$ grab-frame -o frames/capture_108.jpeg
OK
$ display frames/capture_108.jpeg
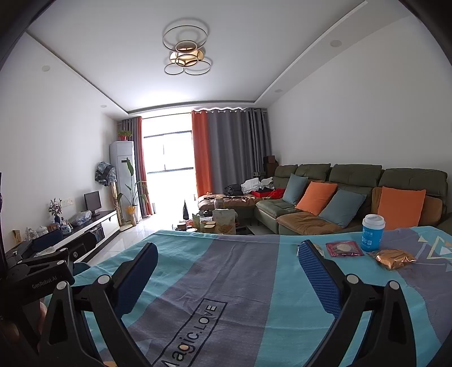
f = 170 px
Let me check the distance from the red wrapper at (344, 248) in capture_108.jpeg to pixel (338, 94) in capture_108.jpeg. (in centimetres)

201 cm.

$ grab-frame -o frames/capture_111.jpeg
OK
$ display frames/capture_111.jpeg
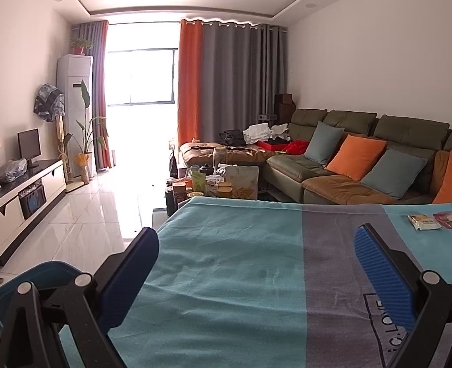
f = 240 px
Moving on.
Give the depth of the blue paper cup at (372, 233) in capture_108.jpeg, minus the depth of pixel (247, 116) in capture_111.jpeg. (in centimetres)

-322 cm.

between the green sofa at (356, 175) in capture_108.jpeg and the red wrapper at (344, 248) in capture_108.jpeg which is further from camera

The green sofa.

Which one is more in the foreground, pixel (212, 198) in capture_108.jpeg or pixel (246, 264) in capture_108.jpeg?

Pixel (246, 264) in capture_108.jpeg.

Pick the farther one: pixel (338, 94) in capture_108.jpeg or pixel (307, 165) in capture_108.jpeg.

Pixel (307, 165) in capture_108.jpeg.

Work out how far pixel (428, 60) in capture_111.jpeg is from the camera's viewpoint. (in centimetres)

113 cm.

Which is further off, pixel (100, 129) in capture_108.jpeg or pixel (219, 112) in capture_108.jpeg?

Pixel (219, 112) in capture_108.jpeg.

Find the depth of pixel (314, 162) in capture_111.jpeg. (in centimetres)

202 cm.

